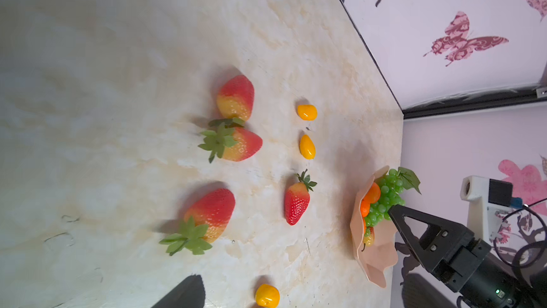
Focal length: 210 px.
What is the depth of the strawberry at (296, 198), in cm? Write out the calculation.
True size: about 7.2 cm
Opposite edges: (287, 222), (306, 175)
Size in pixels = sqrt((306 - 287)^2 + (222 - 175)^2) = 51 px
Distance = focal length * true size / size in pixels = 210 * 7.2 / 51 = 29.6 cm
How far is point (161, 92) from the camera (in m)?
0.195
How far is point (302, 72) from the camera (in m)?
0.355
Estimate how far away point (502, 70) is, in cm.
65.0
